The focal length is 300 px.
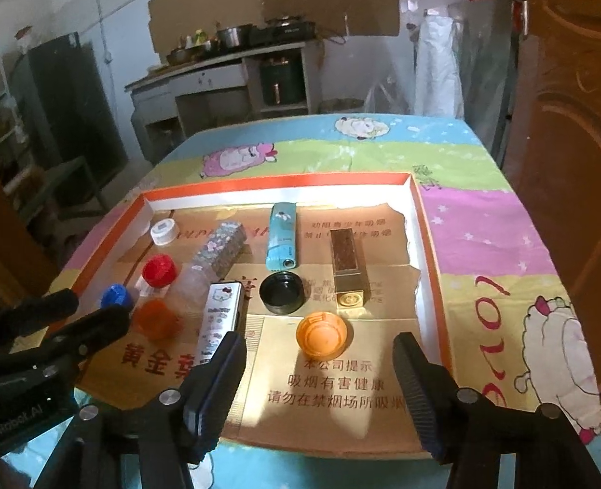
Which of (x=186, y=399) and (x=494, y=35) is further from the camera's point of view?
(x=494, y=35)

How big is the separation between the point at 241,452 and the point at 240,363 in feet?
0.233

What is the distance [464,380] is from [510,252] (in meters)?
0.129

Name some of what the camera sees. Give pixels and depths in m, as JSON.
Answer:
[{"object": "round amber plastic bottle cap", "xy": [322, 332], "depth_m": 0.174}, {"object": "shallow orange-rimmed cardboard tray", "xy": [430, 267], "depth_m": 0.178}]

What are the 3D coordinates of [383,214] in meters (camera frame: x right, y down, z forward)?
(0.074, -0.027, 0.257)

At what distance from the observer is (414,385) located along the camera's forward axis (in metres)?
0.085

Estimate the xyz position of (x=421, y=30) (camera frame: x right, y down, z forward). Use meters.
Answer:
(0.488, -0.922, 0.948)

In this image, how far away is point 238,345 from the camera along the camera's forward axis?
0.108m

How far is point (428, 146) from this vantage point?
1.217ft

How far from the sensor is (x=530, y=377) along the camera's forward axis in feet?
0.427

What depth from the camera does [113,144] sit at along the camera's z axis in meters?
2.329

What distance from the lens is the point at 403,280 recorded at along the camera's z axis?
20.1 centimetres

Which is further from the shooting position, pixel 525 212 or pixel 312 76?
pixel 312 76

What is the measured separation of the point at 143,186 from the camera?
412mm

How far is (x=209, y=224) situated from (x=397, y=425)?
9.68 inches

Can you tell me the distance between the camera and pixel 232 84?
144.6 centimetres

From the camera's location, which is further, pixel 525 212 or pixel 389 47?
pixel 389 47

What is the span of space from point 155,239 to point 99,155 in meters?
2.714
